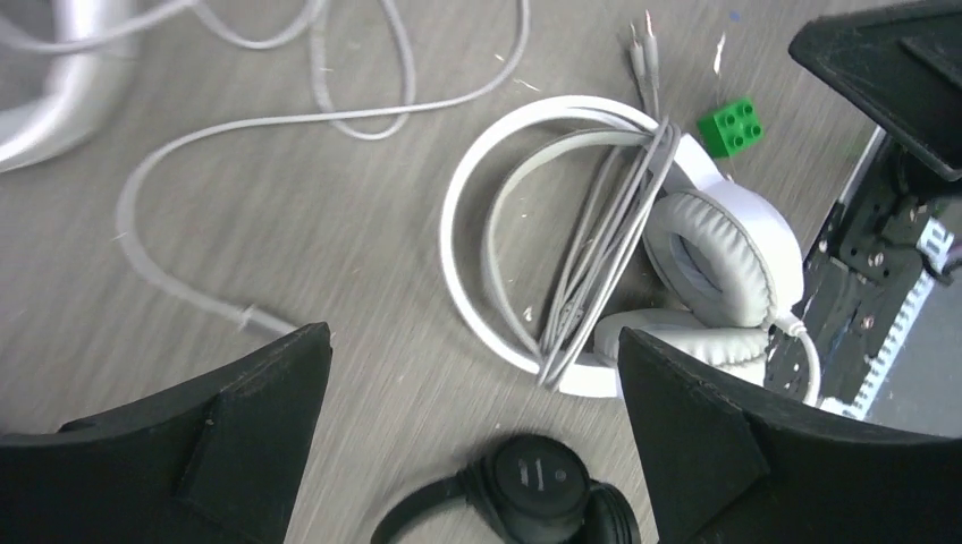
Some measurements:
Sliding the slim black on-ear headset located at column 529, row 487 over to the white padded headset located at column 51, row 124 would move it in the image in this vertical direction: up.
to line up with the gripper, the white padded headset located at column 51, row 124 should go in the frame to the right.
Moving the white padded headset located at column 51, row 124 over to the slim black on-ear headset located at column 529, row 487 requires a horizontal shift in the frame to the right.
